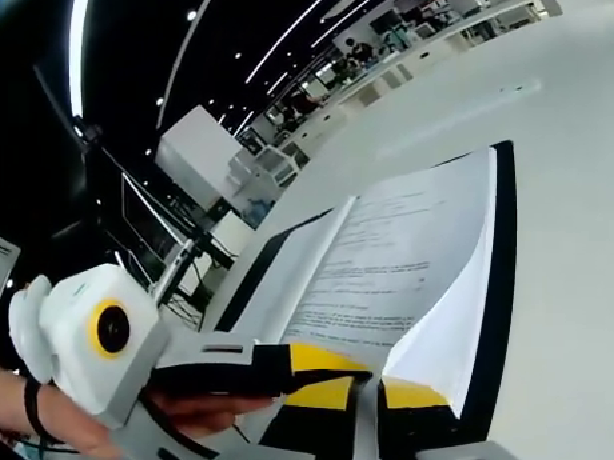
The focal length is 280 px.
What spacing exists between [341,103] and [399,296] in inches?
105.40

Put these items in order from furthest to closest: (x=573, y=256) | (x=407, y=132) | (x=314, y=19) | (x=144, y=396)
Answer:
(x=314, y=19)
(x=407, y=132)
(x=144, y=396)
(x=573, y=256)

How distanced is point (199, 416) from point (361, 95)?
10.032 ft

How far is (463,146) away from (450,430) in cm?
29.0

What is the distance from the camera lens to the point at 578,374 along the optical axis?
0.06 meters

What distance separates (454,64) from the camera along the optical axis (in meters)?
0.60

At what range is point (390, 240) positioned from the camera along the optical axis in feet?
0.76

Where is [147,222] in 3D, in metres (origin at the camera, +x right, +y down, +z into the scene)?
(-0.433, -0.031, 0.672)

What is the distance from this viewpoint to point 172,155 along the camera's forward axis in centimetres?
429.1

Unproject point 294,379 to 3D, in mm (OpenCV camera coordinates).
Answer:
(-10, 82, 141)

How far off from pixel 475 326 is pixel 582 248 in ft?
0.25

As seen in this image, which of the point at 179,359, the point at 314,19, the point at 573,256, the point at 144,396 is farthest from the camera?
the point at 314,19

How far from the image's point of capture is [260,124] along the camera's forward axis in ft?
17.14

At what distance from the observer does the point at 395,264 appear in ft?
0.67

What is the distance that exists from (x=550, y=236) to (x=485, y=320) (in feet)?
0.22

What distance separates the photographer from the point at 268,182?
147.13 inches

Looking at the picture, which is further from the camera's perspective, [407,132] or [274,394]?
[407,132]

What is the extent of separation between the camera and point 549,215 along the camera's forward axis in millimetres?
127

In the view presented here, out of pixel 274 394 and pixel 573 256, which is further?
pixel 274 394

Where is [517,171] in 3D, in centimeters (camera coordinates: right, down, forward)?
(16.2, -5.2, 17.5)

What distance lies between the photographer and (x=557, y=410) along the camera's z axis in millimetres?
60

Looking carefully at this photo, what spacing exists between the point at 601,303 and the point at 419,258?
12.9 cm

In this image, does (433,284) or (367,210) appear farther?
(367,210)
